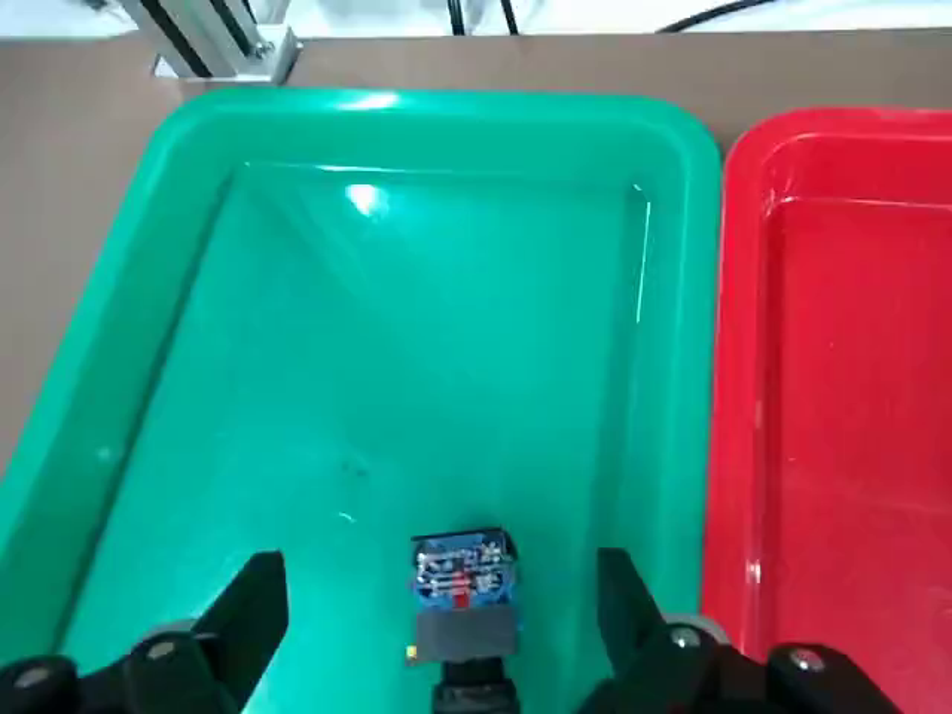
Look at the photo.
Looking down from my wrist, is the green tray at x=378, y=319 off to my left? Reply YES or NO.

YES

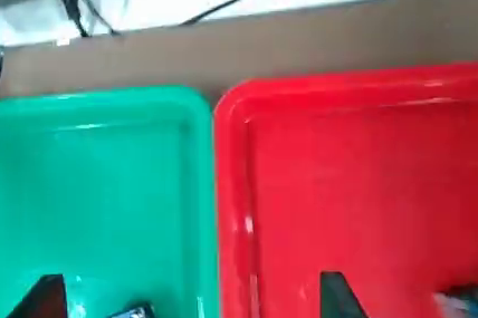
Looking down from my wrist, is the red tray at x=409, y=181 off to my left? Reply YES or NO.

NO

